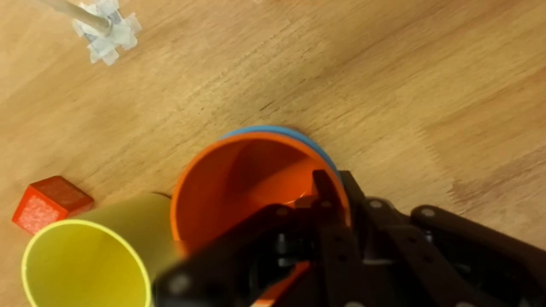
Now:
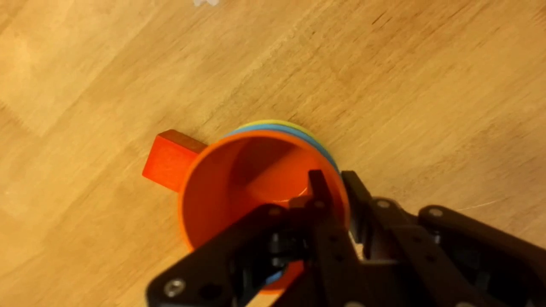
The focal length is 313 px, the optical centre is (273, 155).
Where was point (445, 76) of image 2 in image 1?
hidden
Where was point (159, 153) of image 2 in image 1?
[29, 203]
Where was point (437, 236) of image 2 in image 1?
on the gripper
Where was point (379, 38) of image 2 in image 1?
hidden
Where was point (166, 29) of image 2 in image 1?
[62, 79]
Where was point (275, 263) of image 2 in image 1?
on the gripper
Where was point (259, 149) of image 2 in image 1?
moved
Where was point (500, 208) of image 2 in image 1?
out of view
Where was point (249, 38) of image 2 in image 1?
[140, 102]
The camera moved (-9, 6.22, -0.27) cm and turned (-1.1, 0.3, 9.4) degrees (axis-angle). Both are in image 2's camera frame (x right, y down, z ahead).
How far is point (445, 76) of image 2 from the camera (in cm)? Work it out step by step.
In image 1: hidden, so can't triangulate
Depth: about 23.5 cm
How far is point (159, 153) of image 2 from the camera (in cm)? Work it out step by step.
In image 1: (29, 203)
Lens distortion: small
With the camera's turn undone = (29, 203) rotated by (1.1, -0.3, -9.4) degrees = (38, 236)
Disparity in x = 38 - 159 = -121 px
Pixels from centre = 38 - 273 = -235 px
Depth = (focal length * move right - pixels from centre * move ahead) / disparity = (313 * (-9) - (-235) * (-0.27)) / (-121) = (-2817 - 63.45) / (-121) = -2880.45 / (-121) = 23.8 cm
